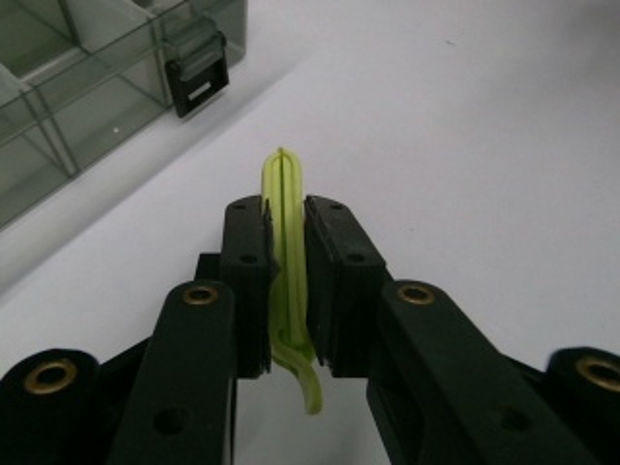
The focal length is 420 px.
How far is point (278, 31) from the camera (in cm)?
20.6
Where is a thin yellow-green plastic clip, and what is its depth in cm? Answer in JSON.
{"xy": [293, 353], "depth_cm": 8.9}
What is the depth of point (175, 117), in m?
0.175
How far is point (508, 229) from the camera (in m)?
0.149
